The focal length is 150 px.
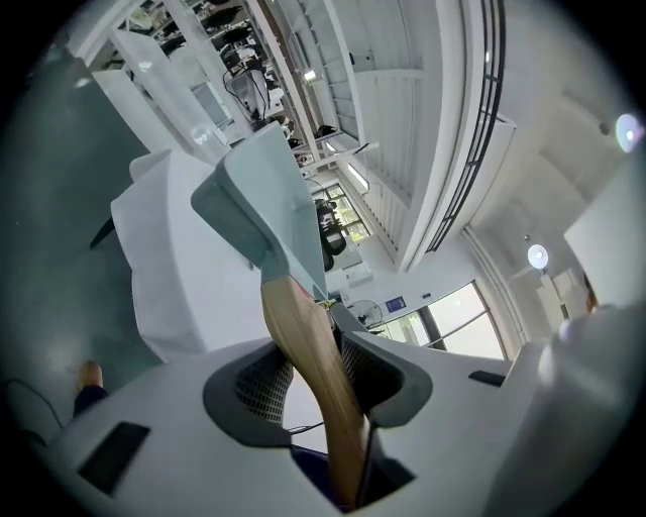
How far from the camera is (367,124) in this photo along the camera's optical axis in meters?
2.489

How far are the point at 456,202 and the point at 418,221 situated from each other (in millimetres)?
1134

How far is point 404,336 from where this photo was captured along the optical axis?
10.968 ft

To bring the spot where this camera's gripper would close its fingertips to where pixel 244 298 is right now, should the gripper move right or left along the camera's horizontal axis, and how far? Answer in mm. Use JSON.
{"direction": "left", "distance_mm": 210}

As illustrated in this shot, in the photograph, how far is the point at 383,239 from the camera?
4339mm

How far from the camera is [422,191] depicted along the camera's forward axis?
1706 millimetres

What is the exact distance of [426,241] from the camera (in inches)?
101.95

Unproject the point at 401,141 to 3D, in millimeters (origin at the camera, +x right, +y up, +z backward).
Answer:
(1253, 1841, -1904)

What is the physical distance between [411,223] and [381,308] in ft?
7.365

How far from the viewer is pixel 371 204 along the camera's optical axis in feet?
15.165

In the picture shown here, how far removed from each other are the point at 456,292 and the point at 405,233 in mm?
2639

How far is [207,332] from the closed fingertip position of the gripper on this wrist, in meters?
0.255

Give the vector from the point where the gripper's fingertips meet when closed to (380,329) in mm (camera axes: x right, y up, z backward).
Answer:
(1451, -1744, -3377)

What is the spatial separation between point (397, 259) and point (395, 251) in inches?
19.64

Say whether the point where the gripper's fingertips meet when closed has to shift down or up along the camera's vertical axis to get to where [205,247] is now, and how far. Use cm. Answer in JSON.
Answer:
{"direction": "up", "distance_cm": 7.6}

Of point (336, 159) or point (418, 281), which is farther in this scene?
point (418, 281)

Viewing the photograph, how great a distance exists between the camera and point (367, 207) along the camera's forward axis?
4939 mm

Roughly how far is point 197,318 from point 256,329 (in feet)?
0.579

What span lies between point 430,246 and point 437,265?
0.562 m

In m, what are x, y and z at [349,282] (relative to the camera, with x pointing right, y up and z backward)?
(0.701, -0.606, -3.768)

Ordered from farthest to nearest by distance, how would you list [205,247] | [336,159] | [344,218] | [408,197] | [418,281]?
[344,218] → [418,281] → [408,197] → [336,159] → [205,247]

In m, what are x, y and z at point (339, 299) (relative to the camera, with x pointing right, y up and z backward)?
(0.461, -1.070, -3.856)

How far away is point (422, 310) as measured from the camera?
3.442 m

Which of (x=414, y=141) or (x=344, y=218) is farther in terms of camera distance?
(x=344, y=218)

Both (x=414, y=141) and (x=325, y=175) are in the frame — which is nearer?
(x=414, y=141)

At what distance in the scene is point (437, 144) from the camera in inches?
43.37

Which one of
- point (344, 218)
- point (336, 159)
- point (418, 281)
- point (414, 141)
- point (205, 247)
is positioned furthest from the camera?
point (344, 218)
